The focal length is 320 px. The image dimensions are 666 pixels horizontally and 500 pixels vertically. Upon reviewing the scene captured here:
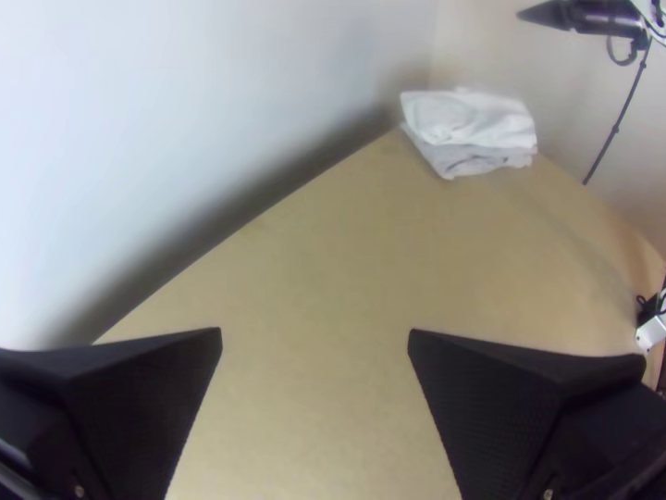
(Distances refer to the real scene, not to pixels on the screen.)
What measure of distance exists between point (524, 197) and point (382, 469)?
0.533 m

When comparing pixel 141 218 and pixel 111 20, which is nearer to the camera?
pixel 111 20

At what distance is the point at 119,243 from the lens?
517 millimetres

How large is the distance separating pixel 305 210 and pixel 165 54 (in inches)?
13.92

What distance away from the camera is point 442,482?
27.9cm

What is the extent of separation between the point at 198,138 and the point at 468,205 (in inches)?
19.77

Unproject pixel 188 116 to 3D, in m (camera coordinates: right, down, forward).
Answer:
(-0.251, -0.237, 0.485)

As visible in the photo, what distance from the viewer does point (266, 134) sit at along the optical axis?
0.649 m

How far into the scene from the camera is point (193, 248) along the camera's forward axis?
0.675 m

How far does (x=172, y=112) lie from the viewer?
0.457 m

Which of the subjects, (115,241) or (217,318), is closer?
(217,318)

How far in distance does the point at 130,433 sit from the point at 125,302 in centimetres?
68.4

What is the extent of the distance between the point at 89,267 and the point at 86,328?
16.4 cm

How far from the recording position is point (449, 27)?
82.8cm

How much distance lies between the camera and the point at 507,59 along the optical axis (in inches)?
30.66

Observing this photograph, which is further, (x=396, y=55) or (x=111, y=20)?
(x=396, y=55)

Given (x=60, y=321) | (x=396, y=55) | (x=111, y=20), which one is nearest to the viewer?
(x=111, y=20)

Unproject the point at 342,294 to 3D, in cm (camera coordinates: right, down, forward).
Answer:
(1.3, 6.0, 42.5)

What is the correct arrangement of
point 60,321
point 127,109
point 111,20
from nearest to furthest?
point 111,20
point 127,109
point 60,321

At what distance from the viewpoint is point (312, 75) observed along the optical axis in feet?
2.085

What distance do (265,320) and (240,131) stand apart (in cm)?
39.3

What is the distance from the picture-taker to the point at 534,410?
4.8cm

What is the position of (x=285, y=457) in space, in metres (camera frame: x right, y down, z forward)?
(-0.050, 0.234, 0.302)
